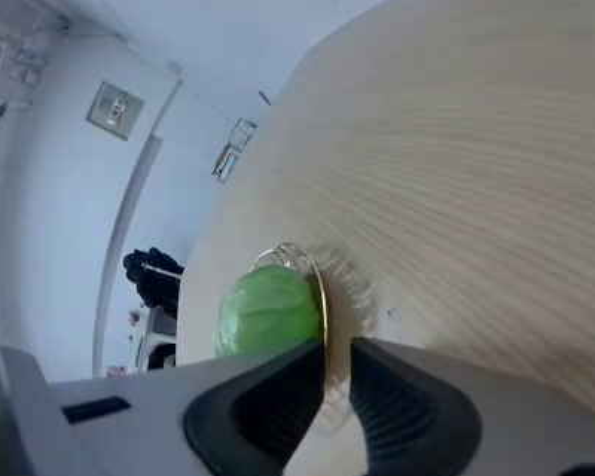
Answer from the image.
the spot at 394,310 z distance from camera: 12 centimeters
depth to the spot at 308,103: 38 centimeters
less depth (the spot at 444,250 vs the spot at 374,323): the spot at 444,250
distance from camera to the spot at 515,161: 8 centimeters
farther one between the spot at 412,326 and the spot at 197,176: the spot at 197,176
